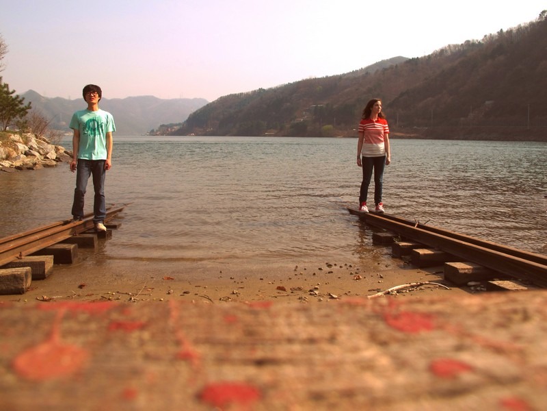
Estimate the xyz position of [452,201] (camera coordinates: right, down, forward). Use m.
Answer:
(4.71, -0.10, 10.91)

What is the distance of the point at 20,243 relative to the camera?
5012mm

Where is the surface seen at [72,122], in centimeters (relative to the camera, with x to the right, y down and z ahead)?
(-306, -126, 635)

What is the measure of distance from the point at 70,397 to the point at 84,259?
17.3ft

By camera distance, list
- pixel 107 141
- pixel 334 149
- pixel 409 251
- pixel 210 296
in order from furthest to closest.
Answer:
pixel 334 149
pixel 107 141
pixel 409 251
pixel 210 296

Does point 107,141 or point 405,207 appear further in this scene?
point 405,207

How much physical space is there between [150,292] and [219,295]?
2.36ft

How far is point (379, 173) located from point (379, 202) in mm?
600

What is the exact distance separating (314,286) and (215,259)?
5.59 feet

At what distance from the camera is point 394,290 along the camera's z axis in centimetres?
414

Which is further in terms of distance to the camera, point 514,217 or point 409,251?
point 514,217

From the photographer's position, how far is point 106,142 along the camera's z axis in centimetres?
668

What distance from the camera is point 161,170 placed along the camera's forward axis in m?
22.2

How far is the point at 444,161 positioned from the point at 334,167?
968 cm

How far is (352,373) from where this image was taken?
32.0 inches

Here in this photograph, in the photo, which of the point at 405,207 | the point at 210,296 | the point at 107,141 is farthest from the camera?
the point at 405,207

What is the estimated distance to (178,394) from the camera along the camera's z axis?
30.0 inches

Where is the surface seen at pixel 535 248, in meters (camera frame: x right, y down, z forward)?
(3.73, 0.61, 5.94)

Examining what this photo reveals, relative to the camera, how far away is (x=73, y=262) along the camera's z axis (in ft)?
17.7

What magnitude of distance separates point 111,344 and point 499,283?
12.1 feet

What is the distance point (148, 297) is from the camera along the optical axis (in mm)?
4016

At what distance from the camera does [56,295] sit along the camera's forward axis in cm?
411

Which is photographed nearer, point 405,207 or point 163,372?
point 163,372
